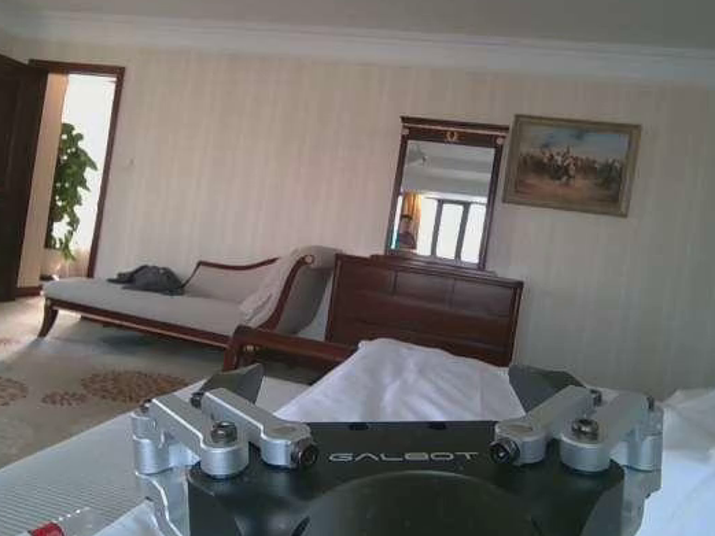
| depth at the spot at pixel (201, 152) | 4.14 m. |
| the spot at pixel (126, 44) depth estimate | 4.28 m. |
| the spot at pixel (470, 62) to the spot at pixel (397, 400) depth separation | 2.52 m. |
